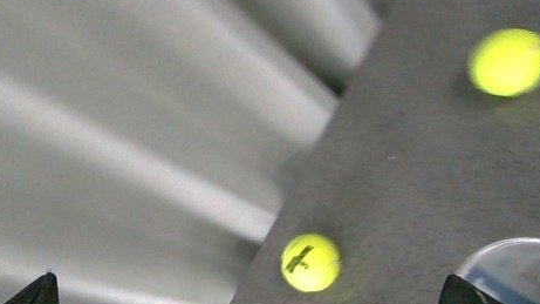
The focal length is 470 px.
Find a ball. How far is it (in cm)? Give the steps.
Position in the image: (512, 60)
Opposite edges: (511, 28), (511, 95)
Span in pixels = 95 - 28 = 67 px
Physical span ≈ 6.8 cm
Depth = focal length · physical span / span in pixels = 470 · 6.8 / 67 = 47.7 cm
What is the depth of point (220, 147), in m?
0.57
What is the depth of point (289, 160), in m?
0.64
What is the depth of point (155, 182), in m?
0.53
